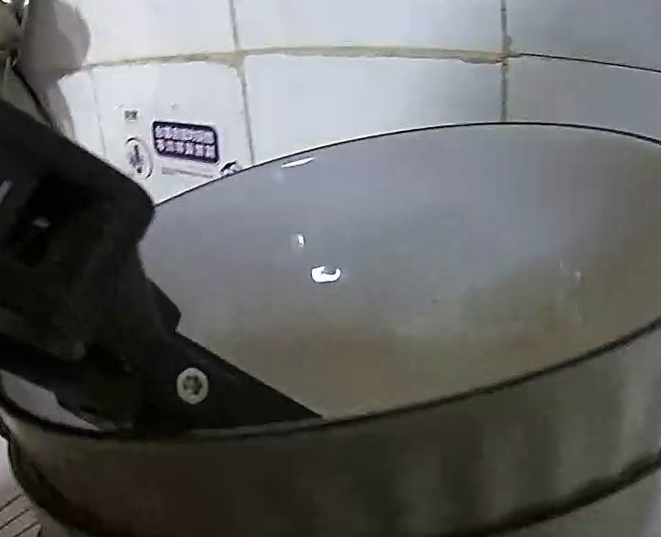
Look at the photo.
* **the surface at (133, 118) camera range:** 43 cm.
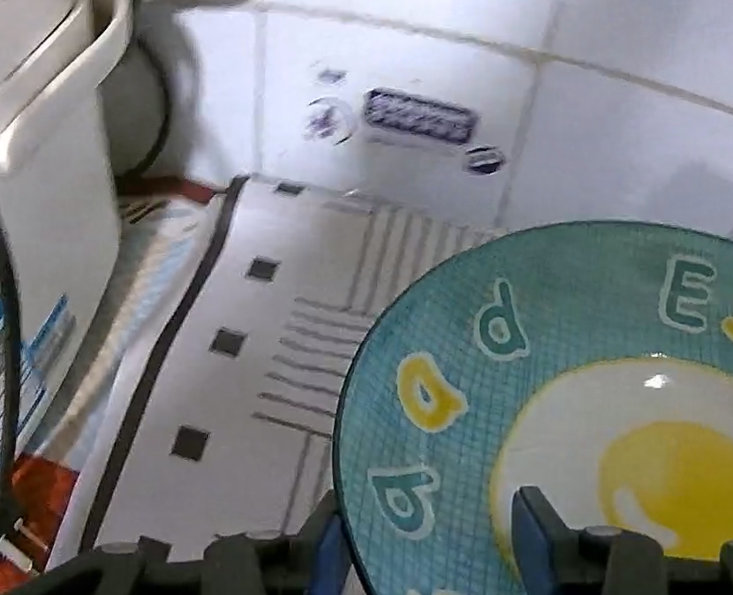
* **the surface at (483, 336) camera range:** 20 cm.
